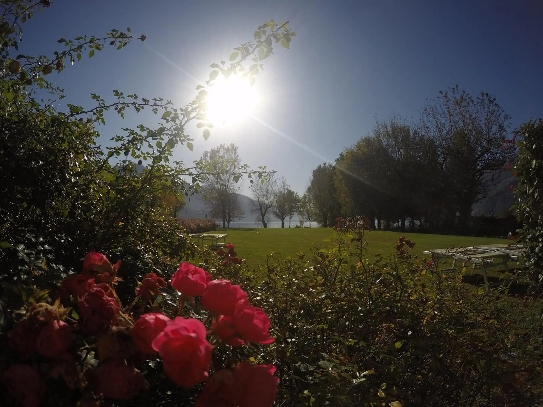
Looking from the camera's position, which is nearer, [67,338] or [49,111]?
[67,338]

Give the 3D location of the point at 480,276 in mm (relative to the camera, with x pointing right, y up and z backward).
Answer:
(4870, -1712, -7277)

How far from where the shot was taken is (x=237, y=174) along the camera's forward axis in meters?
2.96

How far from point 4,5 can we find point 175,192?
176cm

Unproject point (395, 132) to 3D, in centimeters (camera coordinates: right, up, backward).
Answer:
(1252, 717, -3139)

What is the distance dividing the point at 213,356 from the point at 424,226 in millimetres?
35086

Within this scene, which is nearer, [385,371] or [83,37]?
[385,371]

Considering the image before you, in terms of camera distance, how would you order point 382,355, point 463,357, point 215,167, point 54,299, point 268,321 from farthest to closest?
point 215,167
point 463,357
point 382,355
point 54,299
point 268,321

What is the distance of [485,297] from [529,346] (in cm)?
177

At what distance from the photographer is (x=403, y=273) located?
265 centimetres

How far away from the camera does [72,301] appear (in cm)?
85

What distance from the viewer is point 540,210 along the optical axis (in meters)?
4.44

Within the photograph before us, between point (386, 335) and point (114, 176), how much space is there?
220 centimetres

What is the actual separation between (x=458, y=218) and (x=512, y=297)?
26403mm

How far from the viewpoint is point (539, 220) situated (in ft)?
14.6

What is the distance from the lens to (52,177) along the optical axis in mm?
1688

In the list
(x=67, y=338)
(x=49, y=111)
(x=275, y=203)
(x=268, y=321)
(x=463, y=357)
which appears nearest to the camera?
(x=67, y=338)

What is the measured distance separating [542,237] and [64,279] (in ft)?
18.7

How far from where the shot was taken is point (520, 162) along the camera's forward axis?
480cm

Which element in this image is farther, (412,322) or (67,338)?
(412,322)

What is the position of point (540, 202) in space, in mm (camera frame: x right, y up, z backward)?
(3836, 12, -4441)

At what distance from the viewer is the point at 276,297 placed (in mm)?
2061

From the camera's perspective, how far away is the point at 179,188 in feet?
10.1
